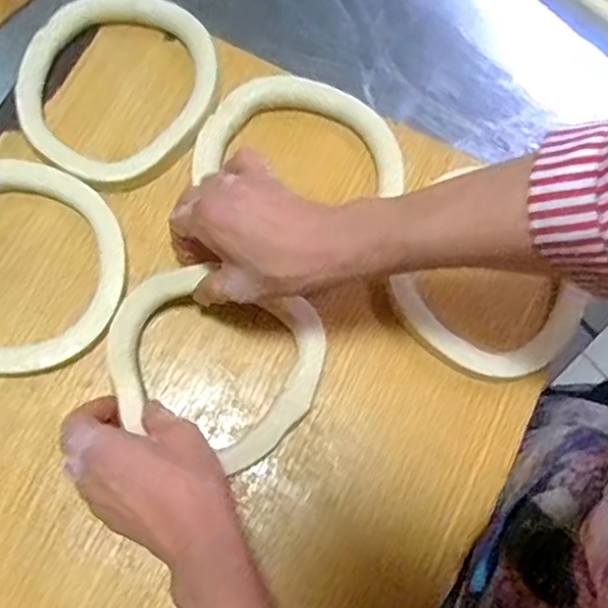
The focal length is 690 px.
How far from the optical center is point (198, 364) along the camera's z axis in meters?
0.491

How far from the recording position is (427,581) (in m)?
0.462

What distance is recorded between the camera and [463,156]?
56.4cm

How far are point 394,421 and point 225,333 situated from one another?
0.449 feet

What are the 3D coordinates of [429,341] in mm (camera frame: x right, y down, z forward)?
(91, 27, 499)

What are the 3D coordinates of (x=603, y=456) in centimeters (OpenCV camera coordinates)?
(16.9, 8.6, 39.2)

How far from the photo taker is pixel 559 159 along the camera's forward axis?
338 mm

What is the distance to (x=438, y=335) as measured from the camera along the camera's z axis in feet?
1.639

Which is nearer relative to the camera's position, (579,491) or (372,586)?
(579,491)

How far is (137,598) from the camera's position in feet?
1.451

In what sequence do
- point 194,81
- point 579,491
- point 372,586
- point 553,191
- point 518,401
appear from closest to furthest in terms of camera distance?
point 553,191 → point 579,491 → point 372,586 → point 518,401 → point 194,81

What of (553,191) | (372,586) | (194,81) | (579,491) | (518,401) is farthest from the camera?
(194,81)

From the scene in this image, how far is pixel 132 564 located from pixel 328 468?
146 mm

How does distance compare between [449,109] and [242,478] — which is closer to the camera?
[242,478]

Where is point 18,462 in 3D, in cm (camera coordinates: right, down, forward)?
(-19.5, 10.9, 46.4)

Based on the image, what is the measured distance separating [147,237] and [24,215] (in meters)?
0.093

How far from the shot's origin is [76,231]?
0.515 metres

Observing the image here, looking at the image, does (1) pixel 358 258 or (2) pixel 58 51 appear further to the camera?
(2) pixel 58 51

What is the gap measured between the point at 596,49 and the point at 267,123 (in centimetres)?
29.0

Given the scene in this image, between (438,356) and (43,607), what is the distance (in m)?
0.319

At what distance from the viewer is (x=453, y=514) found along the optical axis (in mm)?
478

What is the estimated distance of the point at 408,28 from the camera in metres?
0.603

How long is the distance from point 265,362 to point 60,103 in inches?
10.36
